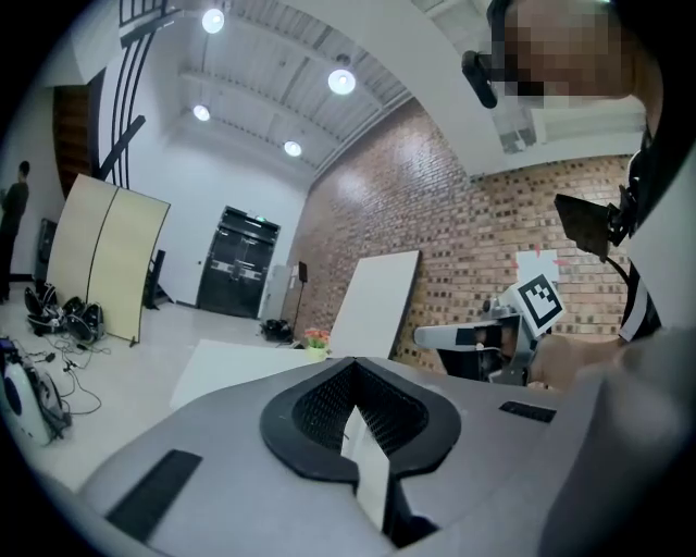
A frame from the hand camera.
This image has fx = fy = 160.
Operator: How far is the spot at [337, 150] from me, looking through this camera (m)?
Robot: 4.39 m
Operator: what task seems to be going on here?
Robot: someone seems to be handling a gripper device with a square marker on it, but the exact task isn't clear.
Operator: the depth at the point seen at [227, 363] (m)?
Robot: 0.58 m
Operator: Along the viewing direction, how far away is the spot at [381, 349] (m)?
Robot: 1.31 m
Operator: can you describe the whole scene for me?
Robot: a wide, round-edged view shows a tall room with a brick wall, bright ceiling lights and a dark double door at the back. a person with a blurred-out face is close by on the right, near a device with a black and white marker, and another person in dark clothes stands far off on the left. there are leaning panels, cables and gear on the floor, plus a small pot of flowers near the middle.
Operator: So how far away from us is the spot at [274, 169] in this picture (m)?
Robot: 5.07 m
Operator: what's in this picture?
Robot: it's a fisheye view from a gripper in a big room with white walls, a brick wall, a dark double door and some equipment on the floor.
